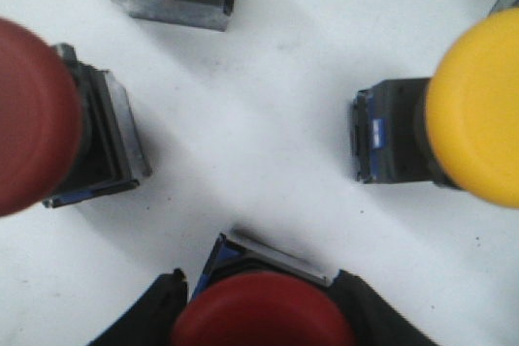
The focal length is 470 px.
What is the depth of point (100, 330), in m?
0.163
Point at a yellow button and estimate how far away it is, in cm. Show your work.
Pixel: (498, 89)
Edges: (497, 14), (497, 203)
Apparent span = 203 - 14 = 189 px
Actual span ≈ 3.5 cm
Distance = focal length · actual span / apparent span = 470 · 3.5 / 189 = 8.7 cm
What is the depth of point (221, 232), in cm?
16.3
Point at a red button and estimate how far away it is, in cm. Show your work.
Pixel: (13, 98)
Edges: (14, 23), (14, 211)
Apparent span = 211 - 23 = 188 px
Actual span ≈ 3.4 cm
Distance = focal length · actual span / apparent span = 470 · 3.4 / 188 = 8.5 cm
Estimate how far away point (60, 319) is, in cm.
16.3
